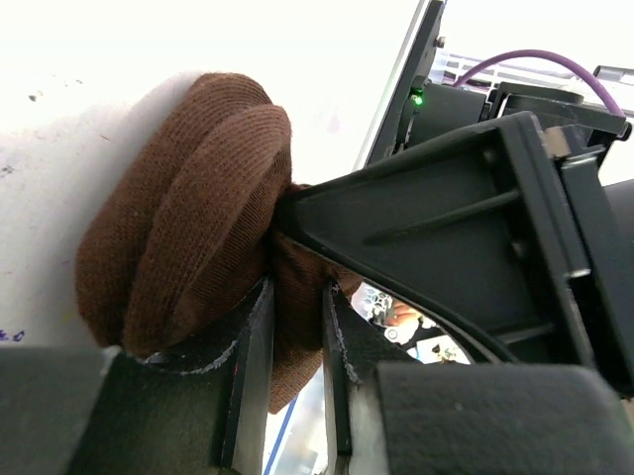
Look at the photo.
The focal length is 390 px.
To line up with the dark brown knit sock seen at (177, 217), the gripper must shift left.
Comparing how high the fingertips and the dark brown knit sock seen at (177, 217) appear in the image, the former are lower.
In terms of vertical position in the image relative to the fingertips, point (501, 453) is further down.
